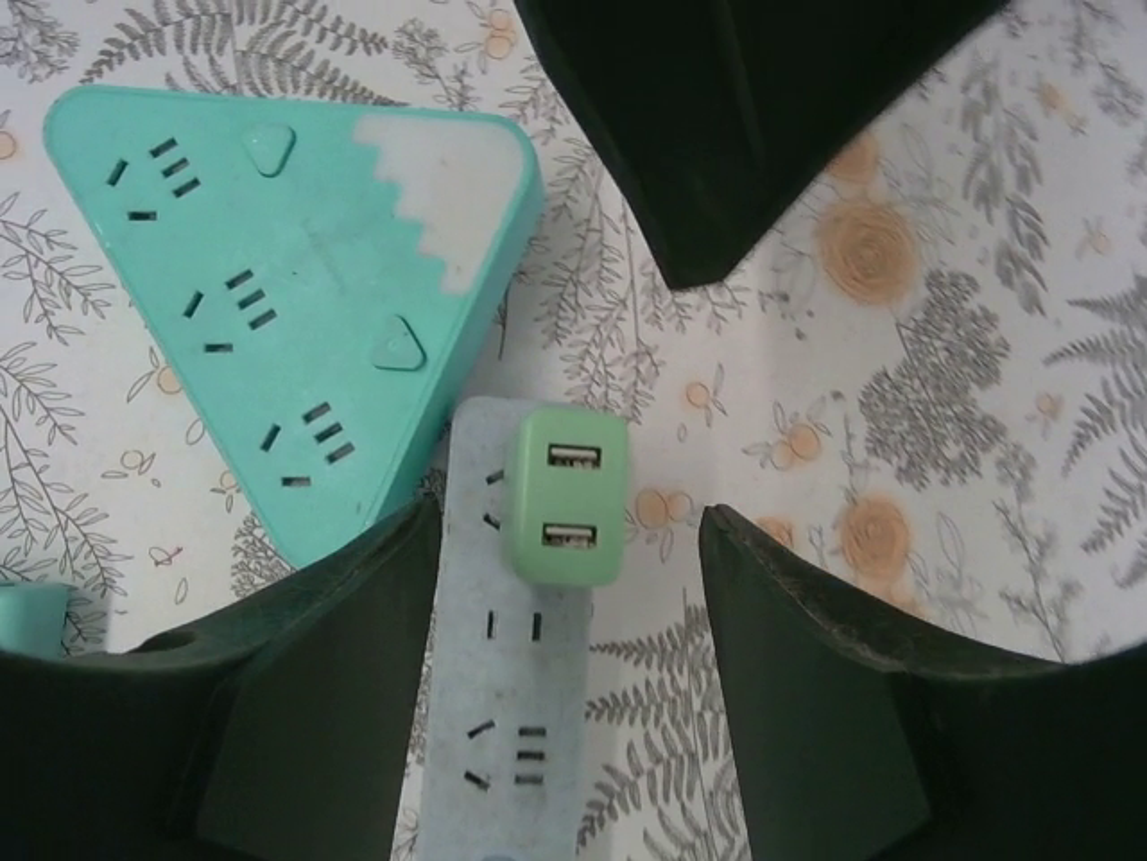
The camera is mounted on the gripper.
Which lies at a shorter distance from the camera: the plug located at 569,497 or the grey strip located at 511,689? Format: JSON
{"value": "plug"}
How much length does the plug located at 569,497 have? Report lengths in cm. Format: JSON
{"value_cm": 4.0}
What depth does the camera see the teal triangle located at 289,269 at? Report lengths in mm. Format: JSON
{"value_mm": 189}
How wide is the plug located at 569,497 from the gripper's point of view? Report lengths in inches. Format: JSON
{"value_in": 1.0}
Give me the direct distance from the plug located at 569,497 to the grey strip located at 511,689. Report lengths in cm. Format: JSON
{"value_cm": 7.0}
